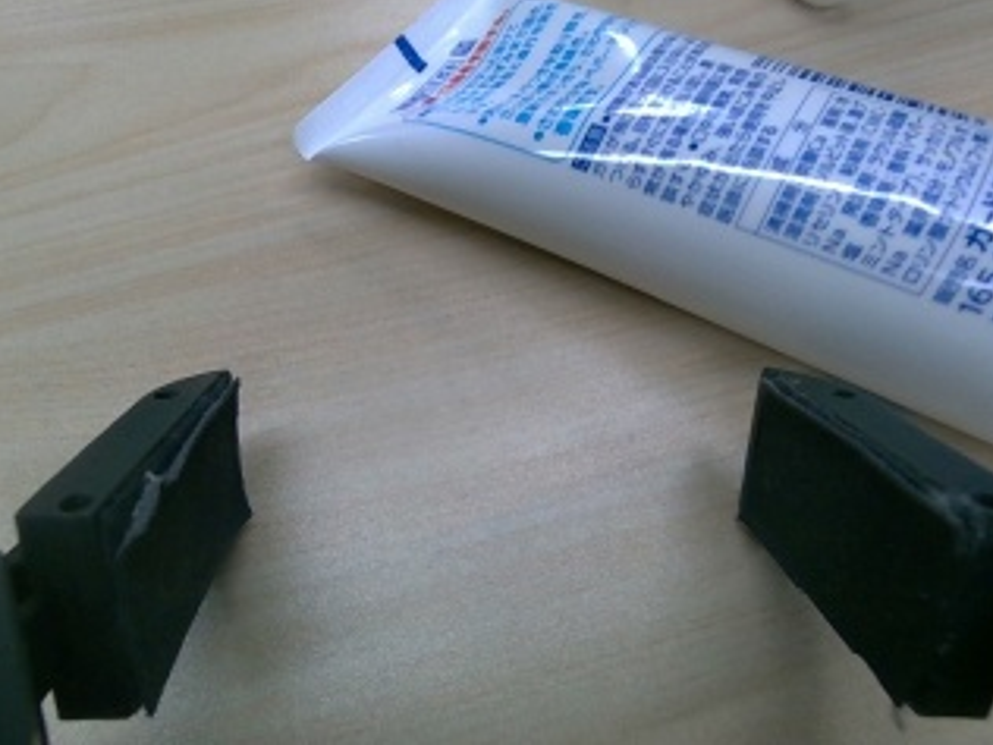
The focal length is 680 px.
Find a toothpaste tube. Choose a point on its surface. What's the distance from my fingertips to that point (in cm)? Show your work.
Where the fingertips would meet: pixel (485, 413), depth ~ 11.4 cm
Toothpaste tube: pixel (856, 221), depth ~ 9.4 cm
Ahead = object depth - fingertip depth = 9.4 - 11.4 = -2.0 cm
Right of the fingertips ~ 5.0 cm
Down from the fingertips ~ -2.8 cm
Straight-line distance = sqrt(ahead**2 + right**2 + down**2) = sqrt((-2.0)**2 + 5.0**2 + (-2.8)**2) = 6.1 cm
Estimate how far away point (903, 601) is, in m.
0.065
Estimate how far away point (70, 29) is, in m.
0.149
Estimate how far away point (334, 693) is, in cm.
9.6
